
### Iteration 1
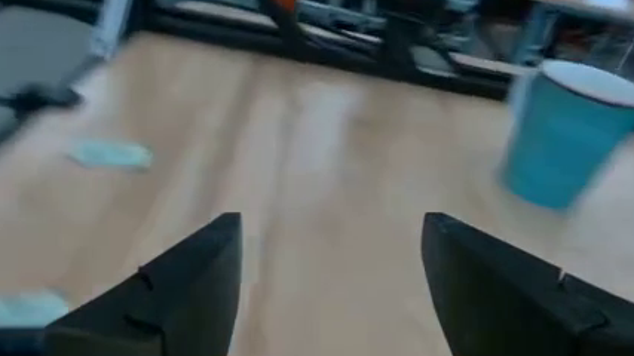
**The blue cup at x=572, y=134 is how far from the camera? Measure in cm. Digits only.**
41.8


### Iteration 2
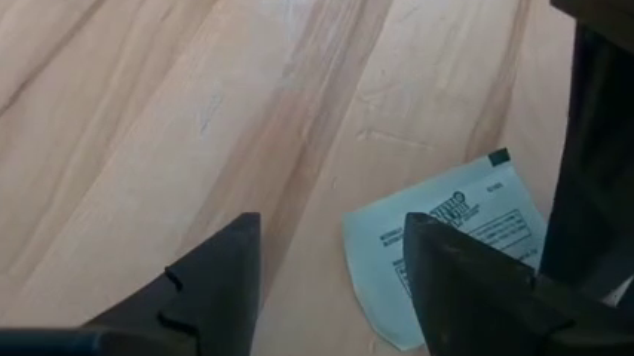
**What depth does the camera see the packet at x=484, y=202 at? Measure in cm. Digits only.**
13.6


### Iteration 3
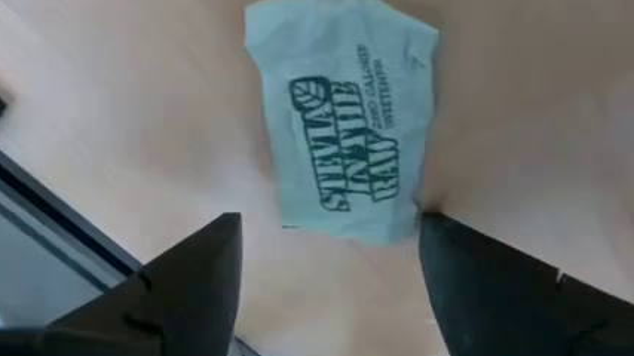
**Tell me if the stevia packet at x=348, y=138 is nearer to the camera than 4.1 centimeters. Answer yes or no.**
no

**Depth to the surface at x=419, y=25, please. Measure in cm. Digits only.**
7.1


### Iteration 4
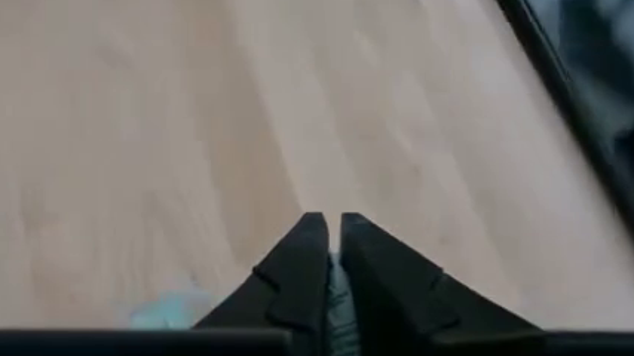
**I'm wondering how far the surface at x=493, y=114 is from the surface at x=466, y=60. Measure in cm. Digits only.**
5.4

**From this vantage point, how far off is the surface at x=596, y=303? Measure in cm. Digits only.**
37.0

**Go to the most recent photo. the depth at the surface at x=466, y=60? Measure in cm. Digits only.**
41.8

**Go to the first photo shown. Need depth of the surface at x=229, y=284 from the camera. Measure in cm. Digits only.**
9.2

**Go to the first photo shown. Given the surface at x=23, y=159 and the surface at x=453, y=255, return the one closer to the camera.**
surface at x=453, y=255

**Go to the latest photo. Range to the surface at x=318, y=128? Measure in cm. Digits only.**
30.8

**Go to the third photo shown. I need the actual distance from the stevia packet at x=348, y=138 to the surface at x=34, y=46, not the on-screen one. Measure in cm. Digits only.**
6.4

